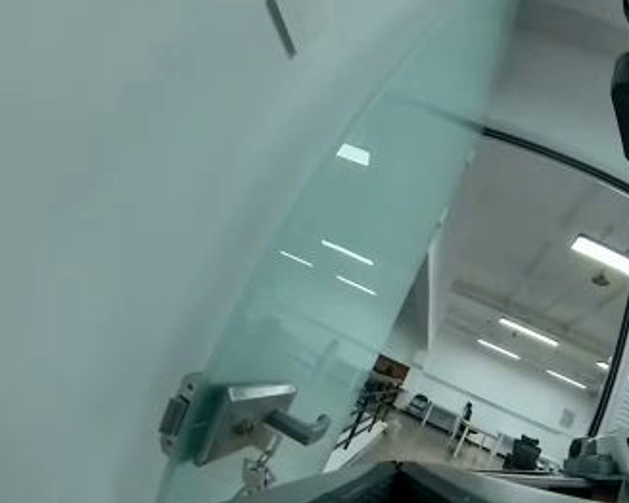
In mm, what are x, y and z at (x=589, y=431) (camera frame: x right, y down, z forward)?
(950, 594, 584)

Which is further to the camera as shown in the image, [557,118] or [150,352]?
[557,118]

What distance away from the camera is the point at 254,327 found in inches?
10.06

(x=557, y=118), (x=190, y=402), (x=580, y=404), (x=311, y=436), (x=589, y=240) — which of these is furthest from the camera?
(x=580, y=404)

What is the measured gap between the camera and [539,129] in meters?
1.10

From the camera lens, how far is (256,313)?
25.3cm

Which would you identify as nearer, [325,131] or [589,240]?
[325,131]

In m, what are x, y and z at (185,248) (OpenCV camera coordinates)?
(-0.154, -0.007, 0.355)

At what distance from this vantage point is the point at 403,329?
4491 millimetres

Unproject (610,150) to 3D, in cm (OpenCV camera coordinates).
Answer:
(130.5, -58.0, 93.0)

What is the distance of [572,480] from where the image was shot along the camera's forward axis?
10.6cm

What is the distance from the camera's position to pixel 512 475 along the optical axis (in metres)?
0.14

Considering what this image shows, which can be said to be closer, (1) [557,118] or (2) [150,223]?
(2) [150,223]

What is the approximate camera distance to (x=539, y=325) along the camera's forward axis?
11.495 ft

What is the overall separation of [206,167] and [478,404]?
192.02 inches

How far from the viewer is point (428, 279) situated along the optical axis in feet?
9.88

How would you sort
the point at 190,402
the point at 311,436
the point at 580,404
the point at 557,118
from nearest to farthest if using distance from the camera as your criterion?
the point at 190,402 → the point at 311,436 → the point at 557,118 → the point at 580,404

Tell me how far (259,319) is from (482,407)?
4836 millimetres

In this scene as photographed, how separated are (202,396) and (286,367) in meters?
0.15

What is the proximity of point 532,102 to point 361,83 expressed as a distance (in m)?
1.20

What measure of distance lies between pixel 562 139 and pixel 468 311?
3661mm

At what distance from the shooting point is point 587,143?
987 mm

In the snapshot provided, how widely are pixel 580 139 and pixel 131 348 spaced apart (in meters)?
1.70
